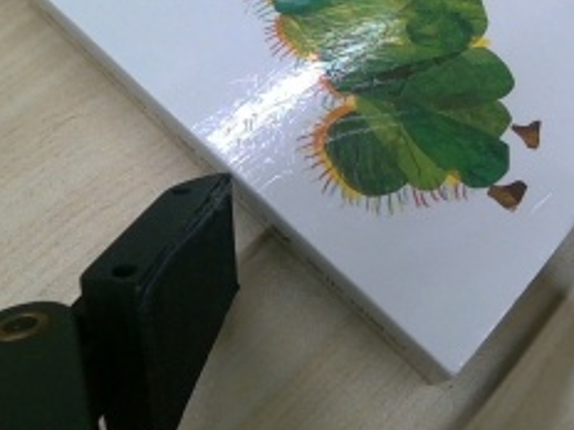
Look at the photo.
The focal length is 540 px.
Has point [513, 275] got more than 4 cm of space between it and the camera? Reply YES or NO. YES
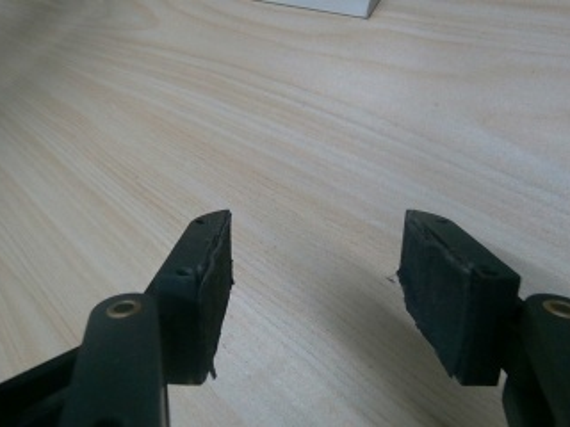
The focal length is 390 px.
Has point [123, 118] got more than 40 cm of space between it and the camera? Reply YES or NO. NO
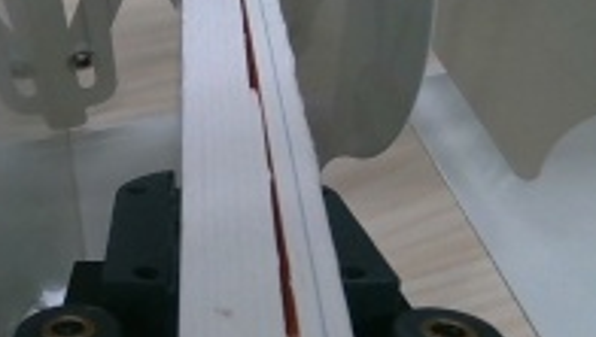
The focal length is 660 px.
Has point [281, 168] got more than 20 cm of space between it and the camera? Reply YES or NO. NO
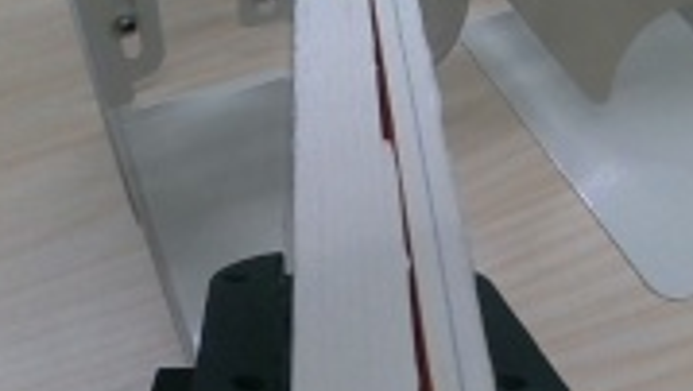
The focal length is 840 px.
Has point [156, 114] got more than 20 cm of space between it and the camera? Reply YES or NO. YES
